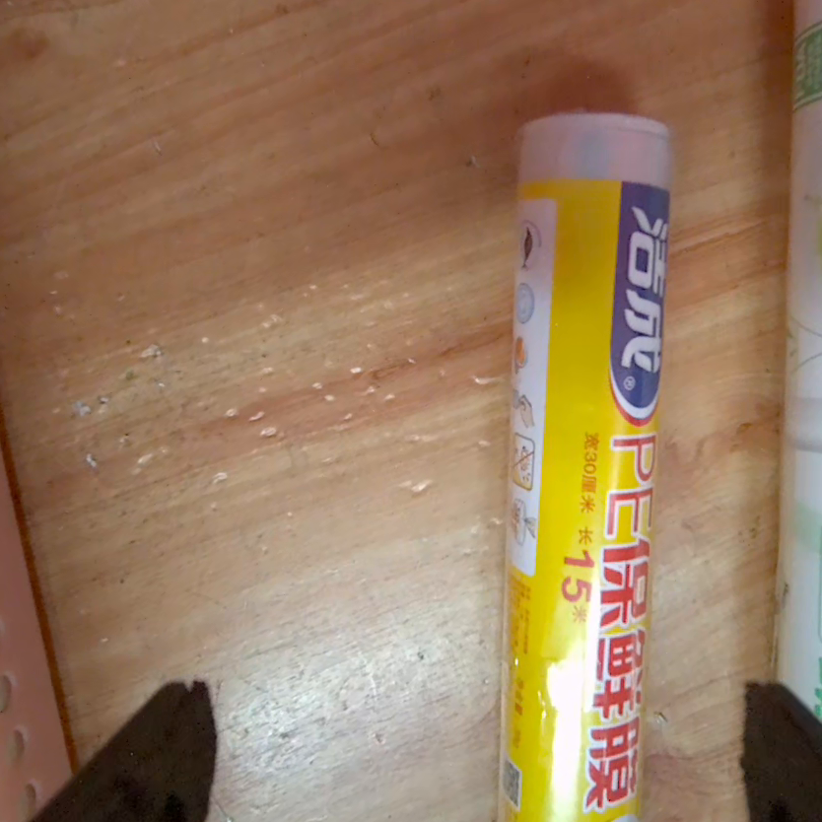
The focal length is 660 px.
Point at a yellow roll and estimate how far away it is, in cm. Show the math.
Position in the image: (575, 488)
Edges: (507, 531), (650, 538)
Size in pixels = sqrt((650 - 507)^2 + (538 - 531)^2) = 143 px
Actual size ≈ 3.6 cm
Depth = focal length * actual size / size in pixels = 660 * 3.6 / 143 = 16.6 cm
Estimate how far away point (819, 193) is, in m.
0.167
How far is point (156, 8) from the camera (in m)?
0.185
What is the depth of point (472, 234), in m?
0.195
